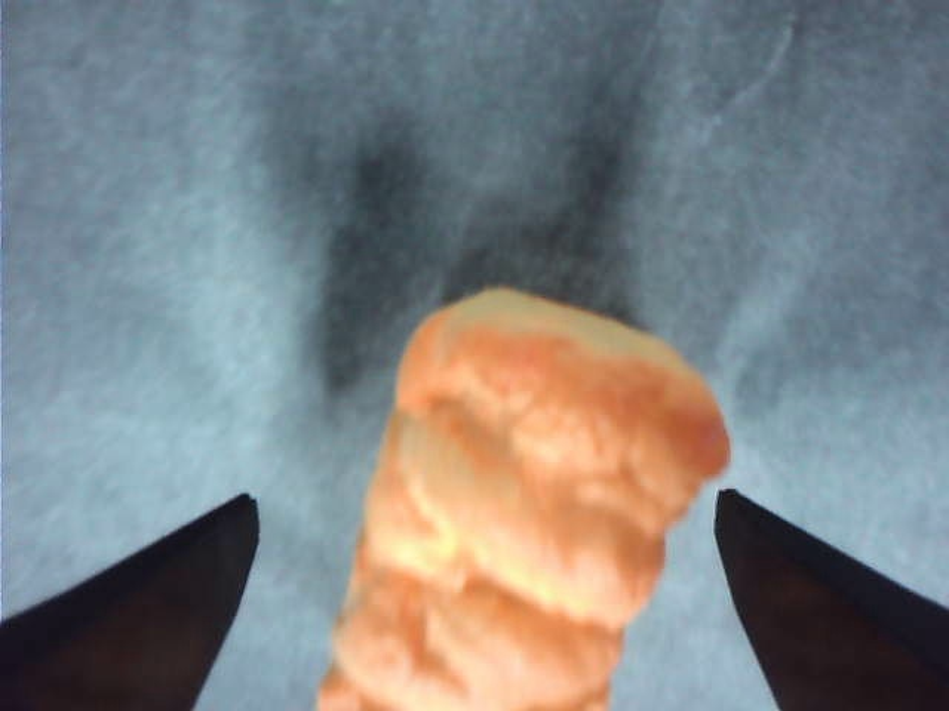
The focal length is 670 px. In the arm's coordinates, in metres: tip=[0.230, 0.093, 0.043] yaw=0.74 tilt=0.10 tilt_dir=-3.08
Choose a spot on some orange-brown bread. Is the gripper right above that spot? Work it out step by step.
Orange-brown bread: pixel (534, 491)
Going straight down, the gripper lands at: (491, 514)
Offset right in the picture: about 0.007 m
Offset up in the picture: about 0.014 m
Picture right, in the arm's axes = (cos(yaw), sin(yaw)) = (cos(0.74), sin(0.74)) = (0.738, 0.674)
Picture up, in the arm's axes = (-sin(yaw), cos(yaw)) = (-0.674, 0.738)
Move = offset right * picture right + offset up * picture up = 0.007 * (0.738, 0.674) + 0.014 * (-0.674, 0.738) = (-0.004, 0.015) m
Target = tip + move = (0.230, 0.093) + (-0.004, 0.015) = (0.226, 0.108) m
Length of the move = sqrt((-0.004)^2 + 0.015^2) = 0.016 m
Lined up (within 0.02 m)? 0.016 < 0.02, so yes
